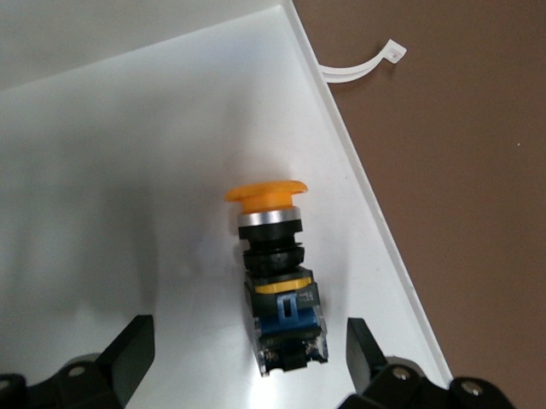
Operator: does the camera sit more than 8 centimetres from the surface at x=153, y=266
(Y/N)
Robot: Y
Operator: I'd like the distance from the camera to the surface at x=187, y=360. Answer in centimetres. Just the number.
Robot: 16.5
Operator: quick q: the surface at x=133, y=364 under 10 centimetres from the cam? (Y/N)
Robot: N
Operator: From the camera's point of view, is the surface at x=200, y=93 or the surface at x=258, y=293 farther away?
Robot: surface at x=200, y=93
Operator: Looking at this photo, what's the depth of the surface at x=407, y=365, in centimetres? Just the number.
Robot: 10.7
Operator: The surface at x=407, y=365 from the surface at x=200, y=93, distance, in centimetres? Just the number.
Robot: 15.4
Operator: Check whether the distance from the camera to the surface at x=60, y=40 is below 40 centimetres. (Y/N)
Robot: Y
